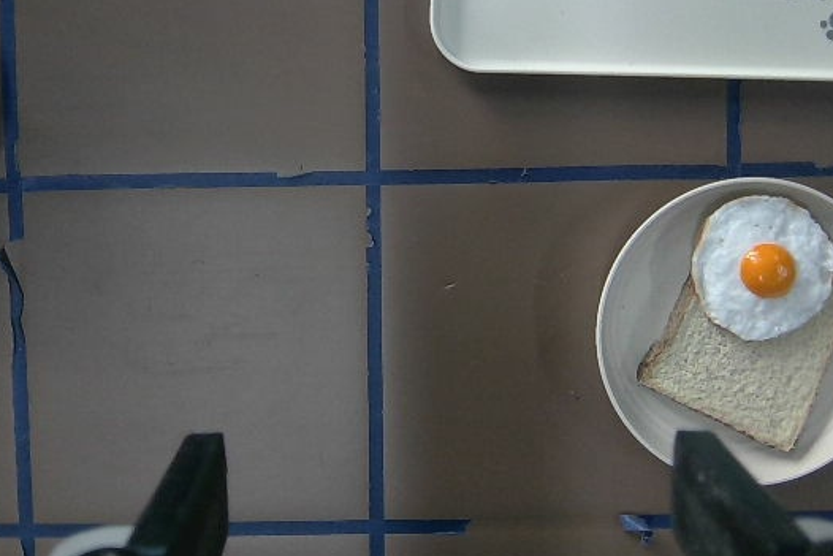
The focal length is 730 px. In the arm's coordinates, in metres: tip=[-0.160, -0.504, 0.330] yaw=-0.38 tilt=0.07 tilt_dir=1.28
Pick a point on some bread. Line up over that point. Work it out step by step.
Bread: pixel (756, 387)
Where the gripper would land: (408, 254)
Error right in the image ≈ 0.226 m
Error up in the image ≈ -0.086 m
Image right, in the arm's axes = (cos(yaw), sin(yaw)) = (cos(-0.38), sin(-0.38)) = (0.929, -0.371)
Image up, in the arm's axes = (-sin(yaw), cos(yaw)) = (0.371, 0.929)
Move = error right × image right + error up × image up = 0.226 × (0.929, -0.371) + (-0.086) × (0.371, 0.929) = (0.178, -0.164) m
Goal = tip + move = (-0.160, -0.504) + (0.178, -0.164) = (0.018, -0.668) m
Distance to move = √(0.178² + (-0.164)²) = 0.242 m
Lined up before moving (within 0.02 m)? 0.242 ≥ 0.02, so no
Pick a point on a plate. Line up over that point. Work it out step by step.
Plate: pixel (651, 268)
Where the gripper would land: (408, 254)
Error right in the image ≈ 0.162 m
Error up in the image ≈ -0.010 m
Image right, in the arm's axes = (cos(yaw), sin(yaw)) = (cos(-0.38), sin(-0.38)) = (0.929, -0.371)
Image up, in the arm's axes = (-sin(yaw), cos(yaw)) = (0.371, 0.929)
Move = error right × image right + error up × image up = 0.162 × (0.929, -0.371) + (-0.010) × (0.371, 0.929) = (0.147, -0.069) m
Goal = tip + move = (-0.160, -0.504) + (0.147, -0.069) = (-0.013, -0.573) m
Distance to move = √(0.147² + (-0.069)²) = 0.162 m
Lined up before moving (within 0.02 m)? 0.162 ≥ 0.02, so no
